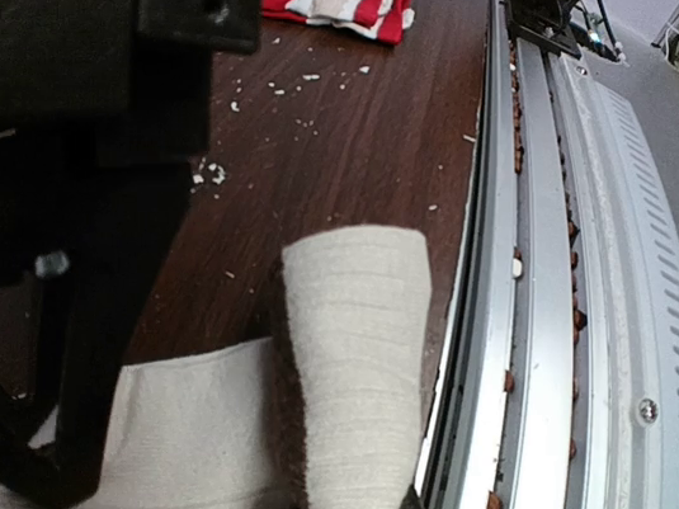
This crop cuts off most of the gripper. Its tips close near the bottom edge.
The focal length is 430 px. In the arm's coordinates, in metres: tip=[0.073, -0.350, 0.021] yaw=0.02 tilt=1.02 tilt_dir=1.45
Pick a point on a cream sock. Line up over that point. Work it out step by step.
Cream sock: pixel (353, 349)
Going straight down, the gripper lands at: (355, 502)
Gap right in the picture ≈ -0.007 m
Gap up in the picture ≈ 0.028 m
Picture right, in the arm's axes = (cos(yaw), sin(yaw)) = (cos(0.02), sin(0.02)) = (1.000, 0.020)
Picture up, in the arm's axes = (-sin(yaw), cos(yaw)) = (-0.020, 1.000)
Move = gap right × picture right + gap up × picture up = -0.007 × (1.000, 0.020) + 0.028 × (-0.020, 1.000) = (-0.008, 0.028) m
New position = tip + move = (0.073, -0.350) + (-0.008, 0.028) = (0.065, -0.322) m
Distance to move = √((-0.008)² + 0.028²) = 0.029 m
Lined up already (within 0.02 m)? 0.029 ≥ 0.02, so no
